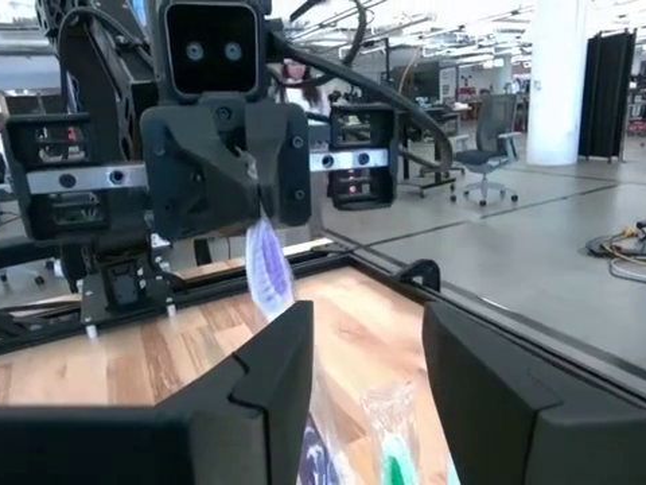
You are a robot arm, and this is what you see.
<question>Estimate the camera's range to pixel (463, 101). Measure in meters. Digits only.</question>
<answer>5.43</answer>
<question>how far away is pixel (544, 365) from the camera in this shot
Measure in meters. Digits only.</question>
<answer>0.07</answer>
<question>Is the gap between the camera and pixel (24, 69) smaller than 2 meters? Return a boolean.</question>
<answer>False</answer>
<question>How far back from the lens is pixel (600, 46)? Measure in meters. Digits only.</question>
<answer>5.39</answer>
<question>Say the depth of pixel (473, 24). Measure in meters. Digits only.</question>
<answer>5.29</answer>
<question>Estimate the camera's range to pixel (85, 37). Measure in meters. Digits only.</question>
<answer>0.45</answer>
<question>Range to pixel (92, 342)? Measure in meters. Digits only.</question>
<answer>0.58</answer>
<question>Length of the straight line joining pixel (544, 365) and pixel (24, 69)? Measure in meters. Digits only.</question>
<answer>5.89</answer>
